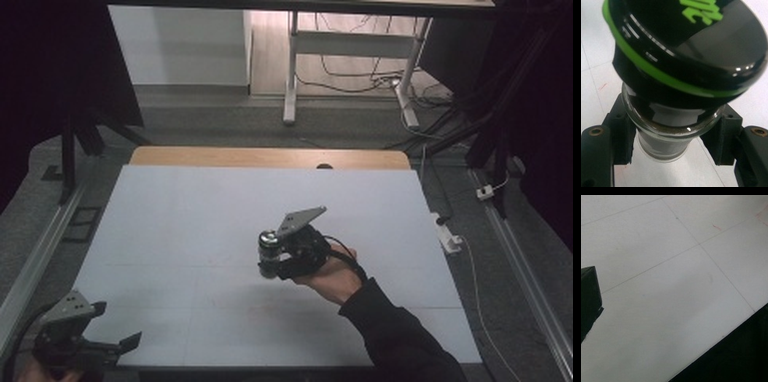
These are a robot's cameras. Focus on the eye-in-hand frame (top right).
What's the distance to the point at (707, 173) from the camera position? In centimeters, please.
18.2 cm
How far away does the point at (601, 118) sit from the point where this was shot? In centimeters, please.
20.3 cm
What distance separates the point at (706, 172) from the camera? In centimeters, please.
18.2 cm
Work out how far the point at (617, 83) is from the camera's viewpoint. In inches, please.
9.0 in
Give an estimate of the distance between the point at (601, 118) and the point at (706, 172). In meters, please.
0.136 m
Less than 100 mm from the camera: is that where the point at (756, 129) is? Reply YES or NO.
YES
